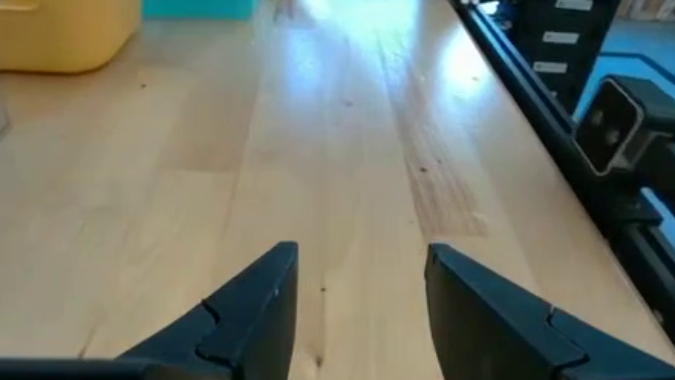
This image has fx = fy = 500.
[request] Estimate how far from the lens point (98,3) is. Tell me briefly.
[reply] Around 33.2 centimetres.
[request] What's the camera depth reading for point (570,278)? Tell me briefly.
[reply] The depth is 23.6 centimetres.
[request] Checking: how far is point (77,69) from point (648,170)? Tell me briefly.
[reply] My estimate is 36.7 centimetres.
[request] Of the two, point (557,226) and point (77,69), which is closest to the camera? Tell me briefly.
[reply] That's point (557,226).
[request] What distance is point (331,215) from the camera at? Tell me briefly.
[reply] That's 25.5 centimetres.
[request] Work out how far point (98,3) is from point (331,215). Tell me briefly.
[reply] I get 22.9 centimetres.
